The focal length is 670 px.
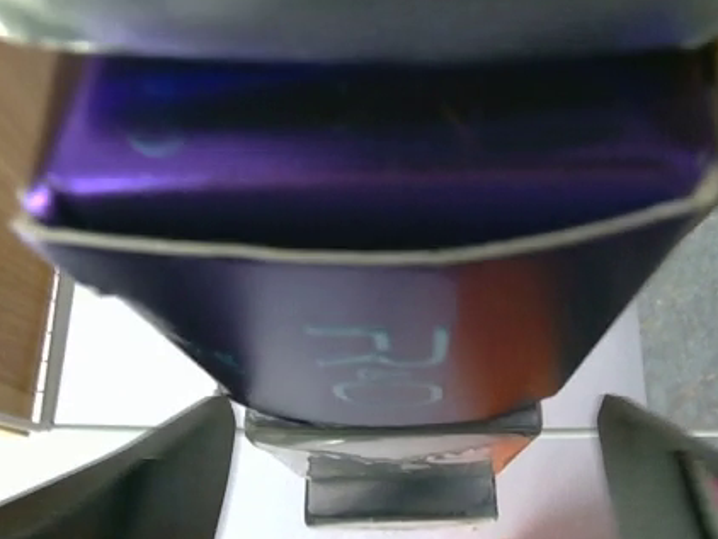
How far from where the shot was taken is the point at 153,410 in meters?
0.75

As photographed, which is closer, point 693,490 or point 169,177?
point 169,177

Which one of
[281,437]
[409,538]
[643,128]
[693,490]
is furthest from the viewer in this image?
[409,538]

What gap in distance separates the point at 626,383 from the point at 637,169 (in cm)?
73.4

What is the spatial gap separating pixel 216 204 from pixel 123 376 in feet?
2.53

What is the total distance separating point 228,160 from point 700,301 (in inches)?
22.69

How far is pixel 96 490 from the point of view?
0.09 meters

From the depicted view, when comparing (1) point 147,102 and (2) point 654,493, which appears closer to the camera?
(1) point 147,102

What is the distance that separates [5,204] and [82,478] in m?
0.19

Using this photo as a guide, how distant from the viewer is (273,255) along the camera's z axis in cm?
5.3

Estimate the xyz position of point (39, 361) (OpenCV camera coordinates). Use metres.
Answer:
(-0.127, 0.037, 0.276)

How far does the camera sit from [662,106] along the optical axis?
0.151 ft

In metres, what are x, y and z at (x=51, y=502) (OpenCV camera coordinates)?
(-0.040, 0.030, 0.088)

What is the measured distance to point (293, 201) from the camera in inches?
1.94

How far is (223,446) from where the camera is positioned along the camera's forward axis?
13.8 centimetres

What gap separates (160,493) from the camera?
10.6 cm

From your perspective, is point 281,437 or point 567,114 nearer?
point 567,114

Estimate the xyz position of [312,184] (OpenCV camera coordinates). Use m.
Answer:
(-0.003, -0.006, 0.048)

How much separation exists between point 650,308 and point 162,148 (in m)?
0.67

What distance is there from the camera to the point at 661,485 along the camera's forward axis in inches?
4.10

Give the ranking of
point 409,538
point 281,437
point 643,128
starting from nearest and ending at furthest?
point 643,128 → point 281,437 → point 409,538

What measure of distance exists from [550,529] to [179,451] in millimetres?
668

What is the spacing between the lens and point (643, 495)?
0.11m
